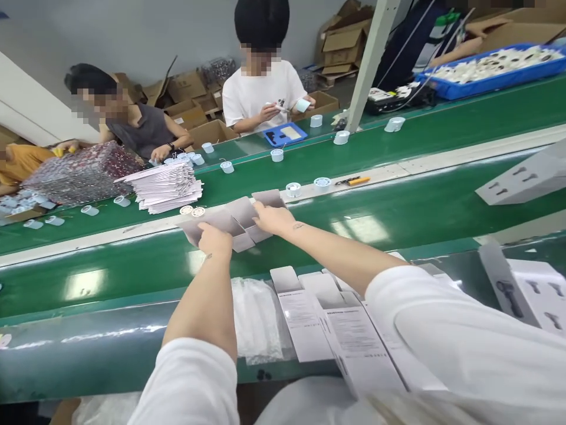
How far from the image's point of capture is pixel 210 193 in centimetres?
91.3

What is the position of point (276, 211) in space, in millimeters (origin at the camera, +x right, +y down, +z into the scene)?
(-20, -4, 457)

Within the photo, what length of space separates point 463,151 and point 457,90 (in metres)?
0.41

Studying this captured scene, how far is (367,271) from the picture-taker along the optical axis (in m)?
0.30

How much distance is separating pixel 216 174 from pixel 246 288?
704mm

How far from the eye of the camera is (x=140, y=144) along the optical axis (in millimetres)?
1021

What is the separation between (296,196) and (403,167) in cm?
41.1

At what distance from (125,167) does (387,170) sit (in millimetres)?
1229

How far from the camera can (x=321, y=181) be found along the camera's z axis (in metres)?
0.74

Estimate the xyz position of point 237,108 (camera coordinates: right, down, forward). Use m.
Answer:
(-0.256, -0.761, 1.006)

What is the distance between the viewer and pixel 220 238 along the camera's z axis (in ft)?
1.32

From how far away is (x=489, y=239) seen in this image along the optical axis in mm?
647

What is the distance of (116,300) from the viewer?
51.6cm

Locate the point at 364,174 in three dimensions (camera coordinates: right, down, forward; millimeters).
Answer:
(289, -186, 799)

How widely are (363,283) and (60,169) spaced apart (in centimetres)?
134.8

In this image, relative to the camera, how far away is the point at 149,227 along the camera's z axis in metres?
0.71

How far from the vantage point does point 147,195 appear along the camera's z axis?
2.362 ft
